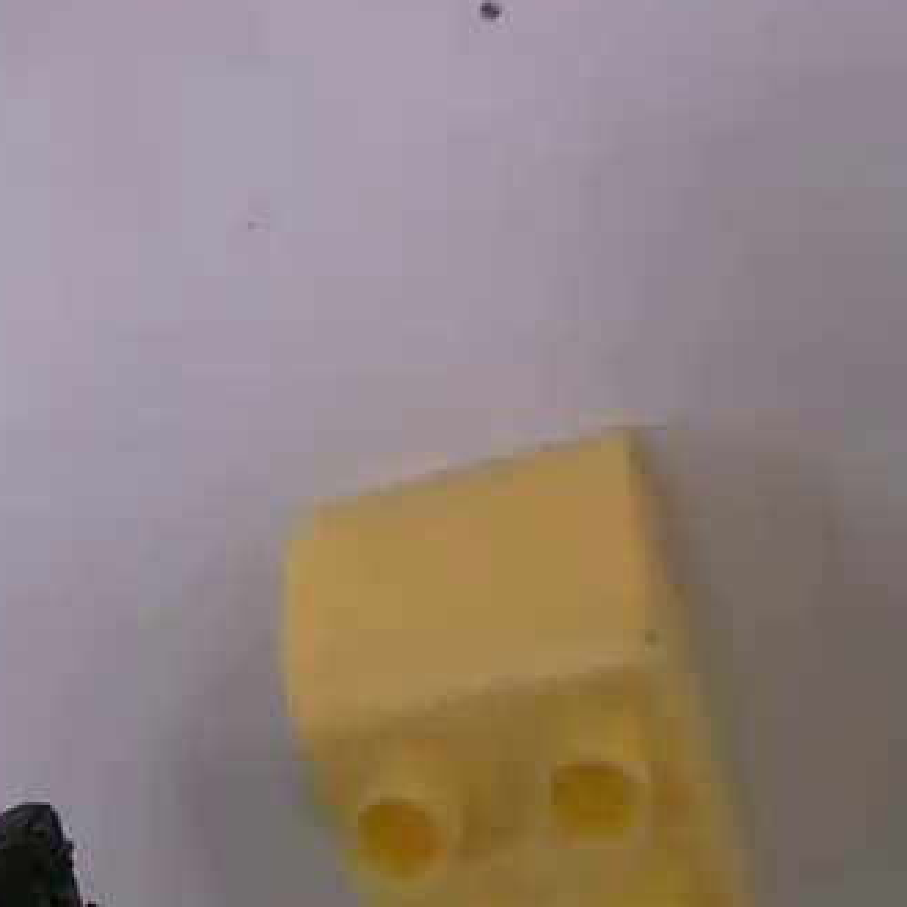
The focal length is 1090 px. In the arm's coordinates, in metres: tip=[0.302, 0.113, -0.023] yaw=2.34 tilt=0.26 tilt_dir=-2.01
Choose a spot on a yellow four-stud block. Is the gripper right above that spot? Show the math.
Yellow four-stud block: pixel (483, 588)
Going straight down, the gripper lands at: (590, 861)
Error right in the picture ≈ -0.008 m
Error up in the picture ≈ 0.026 m
Picture right, in the arm's axes = (cos(yaw), sin(yaw)) = (cos(2.34), sin(2.34)) = (-0.696, 0.718)
Picture up, in the arm's axes = (-sin(yaw), cos(yaw)) = (-0.718, -0.696)
Move = error right × picture right + error up × picture up = -0.008 × (-0.696, 0.718) + 0.026 × (-0.718, -0.696) = (-0.013, -0.024) m
Target = tip + move = (0.302, 0.113) + (-0.013, -0.024) = (0.289, 0.089) m
Distance to move = √((-0.013)² + (-0.024)²) = 0.027 m
Lined up (within 0.02 m)? 0.027 ≥ 0.02, so no
